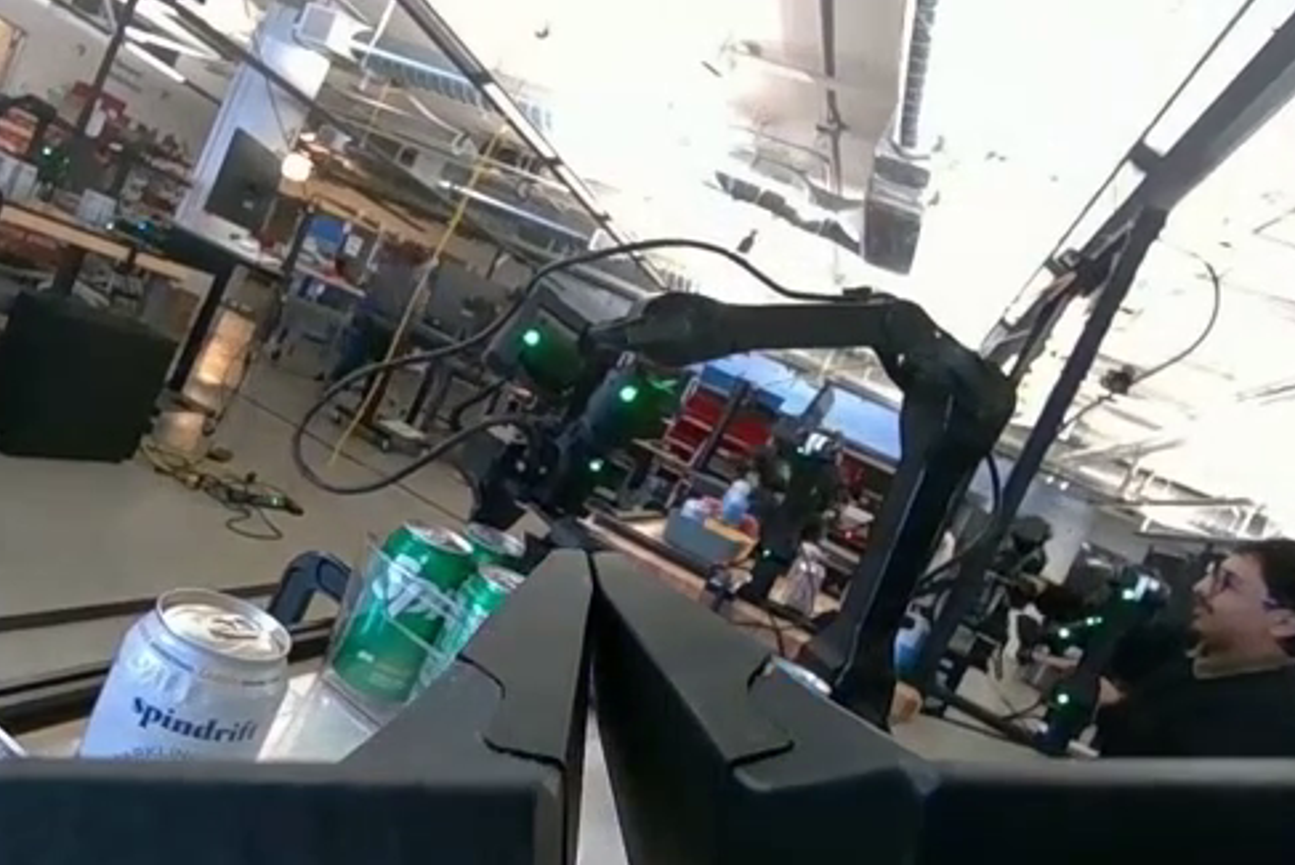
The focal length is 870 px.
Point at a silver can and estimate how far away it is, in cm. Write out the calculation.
Location: (192, 690)
Edges: (109, 673), (284, 677)
Size in pixels = √((284 − 109)² + (677 − 673)²) = 175 px
Real size ≈ 6.5 cm
Distance from the camera = focal length × real size / size in pixels = 870 × 6.5 / 175 = 32.3 cm
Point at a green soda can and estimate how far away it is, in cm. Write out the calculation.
Location: (424, 562)
Edges: (358, 690), (441, 527)
Size in pixels = √((441 − 358)² + (690 − 527)²) = 183 px
Real size ≈ 12.6 cm
Distance from the camera = focal length × real size / size in pixels = 870 × 12.6 / 183 = 59.9 cm
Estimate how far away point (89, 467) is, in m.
3.455
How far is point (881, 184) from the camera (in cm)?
361.2
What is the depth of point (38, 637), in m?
2.199
